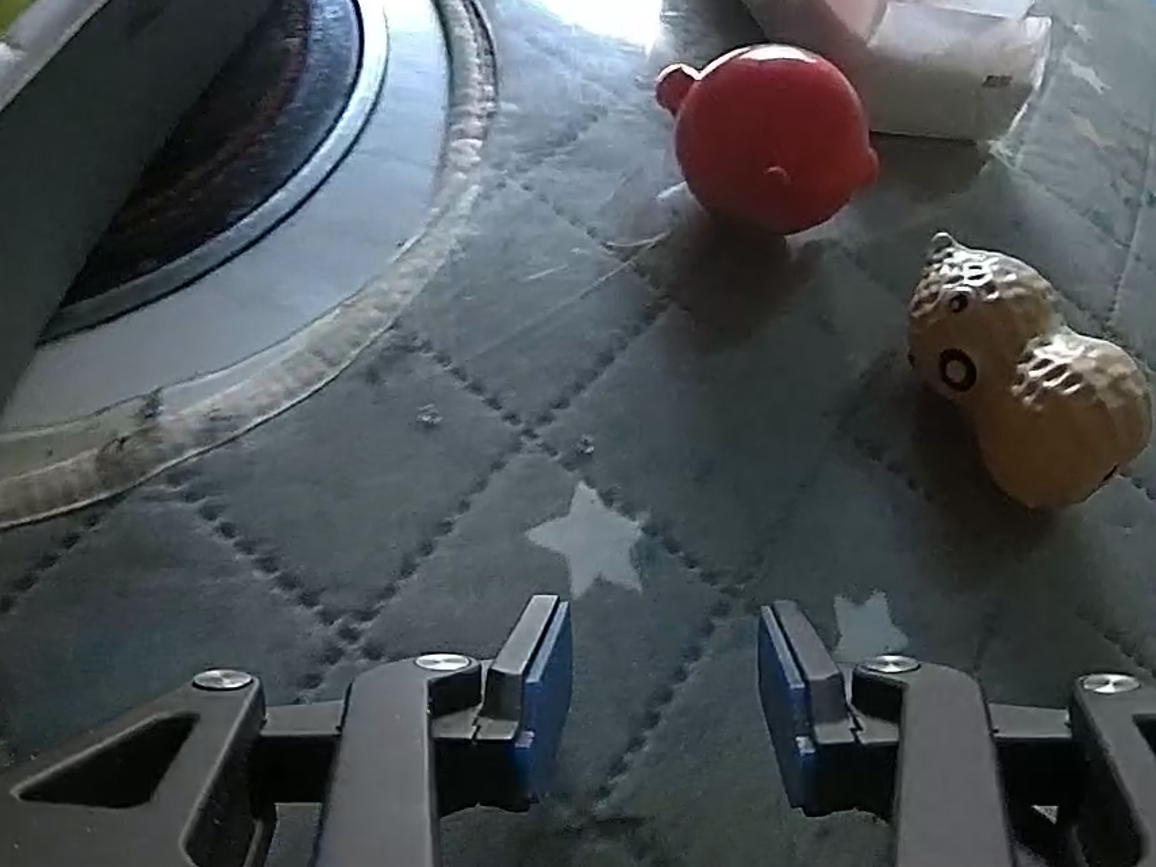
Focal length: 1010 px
Query: Suppose I flip the picture like a mirror. Where does the tan peanut-shaped toy at [1032, 369] land relative to the red round toy at [768, 139]: left or right?
Result: Left
Query: If this image had been mistakenly mirrored left-to-right, on which side of the red round toy at [768, 139] would the tan peanut-shaped toy at [1032, 369] appear, right or left?
Result: Left
